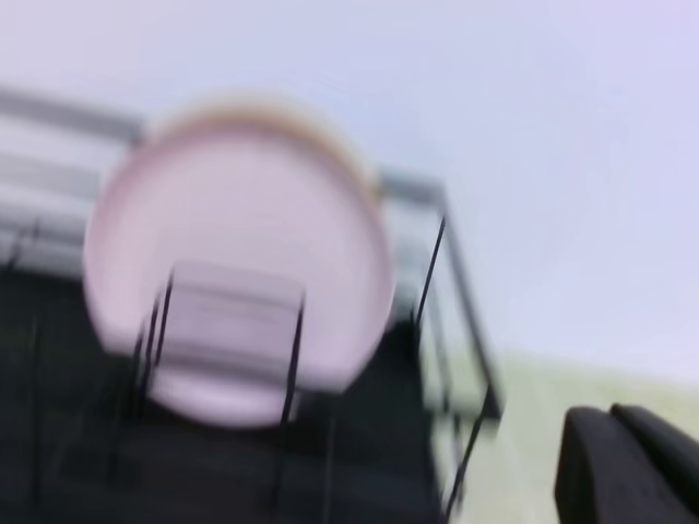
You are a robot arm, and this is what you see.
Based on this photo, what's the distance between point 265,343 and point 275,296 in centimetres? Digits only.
3.2
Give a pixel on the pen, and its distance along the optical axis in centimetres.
not in frame
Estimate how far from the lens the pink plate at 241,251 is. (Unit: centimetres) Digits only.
41.3
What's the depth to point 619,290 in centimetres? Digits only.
58.8
